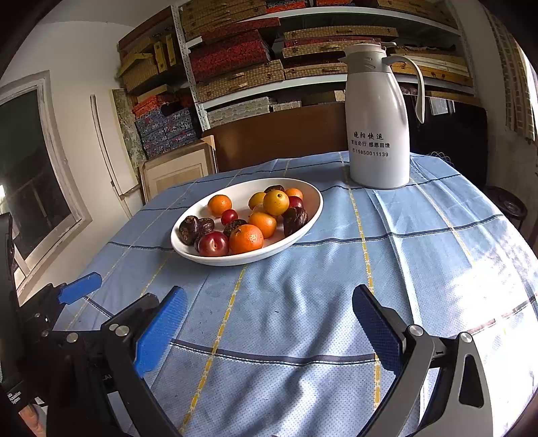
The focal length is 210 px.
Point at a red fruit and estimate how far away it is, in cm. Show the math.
Location: (214, 243)
Opposite edges: (213, 231), (213, 256)
Apparent size = 256 - 231 = 25 px
Actual size ≈ 3.2 cm
Distance = focal length · actual size / apparent size = 210 · 3.2 / 25 = 26.9 cm
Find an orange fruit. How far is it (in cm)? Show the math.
Location: (245, 238)
Opposite edges: (229, 242), (262, 234)
Apparent size = √((262 - 229)² + (242 - 234)²) = 34 px
Actual size ≈ 4.3 cm
Distance = focal length · actual size / apparent size = 210 · 4.3 / 34 = 26.6 cm
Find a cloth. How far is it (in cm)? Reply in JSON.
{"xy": [290, 366], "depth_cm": 15.0}
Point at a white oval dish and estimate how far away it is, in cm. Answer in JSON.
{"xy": [239, 193], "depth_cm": 43.9}
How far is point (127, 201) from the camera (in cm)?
125.0
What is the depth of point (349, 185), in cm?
40.8
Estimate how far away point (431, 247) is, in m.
0.213
